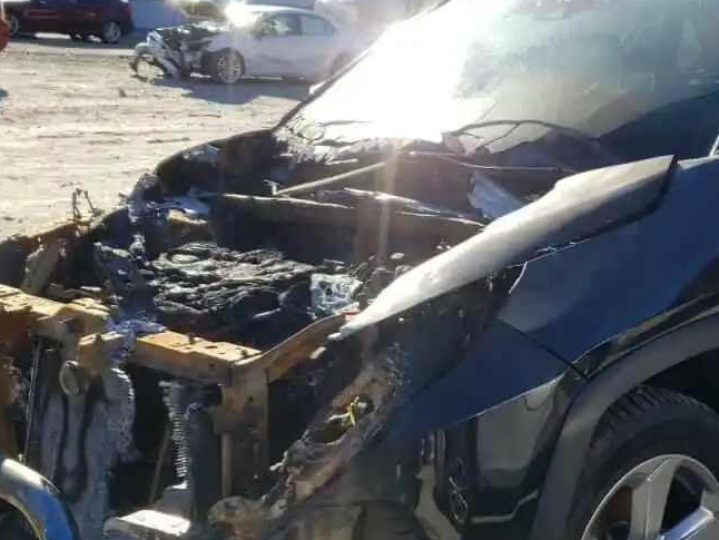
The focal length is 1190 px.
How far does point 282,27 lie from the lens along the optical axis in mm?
22901

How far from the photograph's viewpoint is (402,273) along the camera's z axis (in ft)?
9.35

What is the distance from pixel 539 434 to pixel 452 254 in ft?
1.44

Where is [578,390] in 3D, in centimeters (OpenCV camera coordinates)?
(46, 25, 247)

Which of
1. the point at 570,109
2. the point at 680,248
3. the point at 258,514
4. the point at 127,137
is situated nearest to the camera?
the point at 258,514

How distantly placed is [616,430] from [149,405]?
3.55ft

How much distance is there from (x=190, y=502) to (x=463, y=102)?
174 cm

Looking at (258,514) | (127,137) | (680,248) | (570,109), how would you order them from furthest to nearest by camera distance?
(127,137)
(570,109)
(680,248)
(258,514)

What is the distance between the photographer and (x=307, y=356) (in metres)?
2.50

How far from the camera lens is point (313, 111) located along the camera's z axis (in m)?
4.25

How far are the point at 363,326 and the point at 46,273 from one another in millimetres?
1276

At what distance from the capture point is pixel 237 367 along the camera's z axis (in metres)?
2.44

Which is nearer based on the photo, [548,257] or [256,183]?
[548,257]

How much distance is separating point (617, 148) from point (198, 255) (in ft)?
3.92

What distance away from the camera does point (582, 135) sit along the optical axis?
11.0 ft

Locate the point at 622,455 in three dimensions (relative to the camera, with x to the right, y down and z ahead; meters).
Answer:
(0.59, 0.42, 2.61)

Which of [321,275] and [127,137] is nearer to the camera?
[321,275]

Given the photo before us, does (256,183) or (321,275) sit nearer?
(321,275)

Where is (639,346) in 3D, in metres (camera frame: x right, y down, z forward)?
(0.63, 0.17, 2.61)

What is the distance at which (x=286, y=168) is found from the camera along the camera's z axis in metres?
3.90

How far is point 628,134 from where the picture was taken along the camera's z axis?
328 cm

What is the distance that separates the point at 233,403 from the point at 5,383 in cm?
95

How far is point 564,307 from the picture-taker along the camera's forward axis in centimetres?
251
